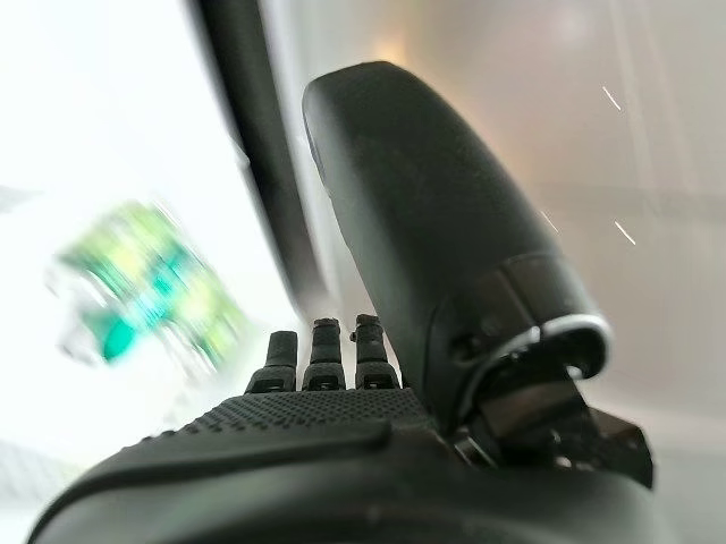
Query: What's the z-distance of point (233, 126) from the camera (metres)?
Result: 0.381
